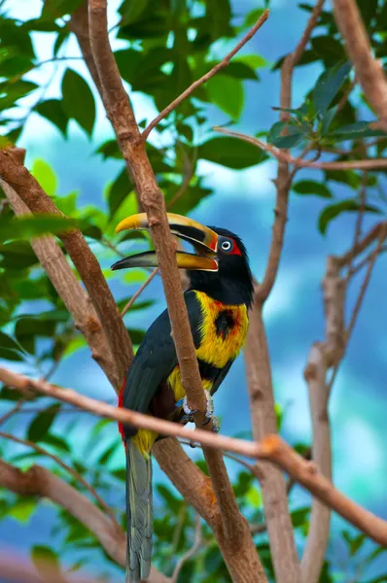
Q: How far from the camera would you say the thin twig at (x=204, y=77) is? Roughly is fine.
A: 118cm
